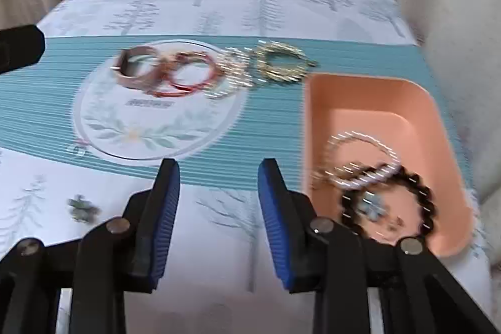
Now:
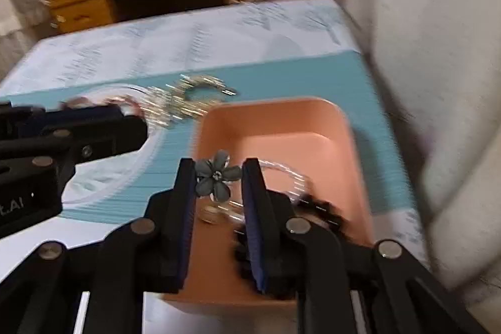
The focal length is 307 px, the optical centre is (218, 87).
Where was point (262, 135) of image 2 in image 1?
[349, 108]
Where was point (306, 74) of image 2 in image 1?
[379, 59]
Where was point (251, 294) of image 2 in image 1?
hidden
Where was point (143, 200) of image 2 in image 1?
[235, 162]
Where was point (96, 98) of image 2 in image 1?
[164, 50]
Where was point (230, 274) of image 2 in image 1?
hidden
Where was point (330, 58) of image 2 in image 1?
[398, 48]
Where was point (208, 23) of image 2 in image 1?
out of view
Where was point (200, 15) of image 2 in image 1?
out of view
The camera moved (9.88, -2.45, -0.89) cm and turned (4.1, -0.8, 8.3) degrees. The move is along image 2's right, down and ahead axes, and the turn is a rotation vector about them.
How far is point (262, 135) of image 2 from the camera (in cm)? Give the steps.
In image 1: (349, 108)
Lens distortion: too large to triangulate
Depth by eye ≈ 29.6 cm
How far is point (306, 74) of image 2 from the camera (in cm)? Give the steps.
In image 1: (379, 59)
Lens distortion: too large to triangulate
Depth by eye ≈ 36.3 cm
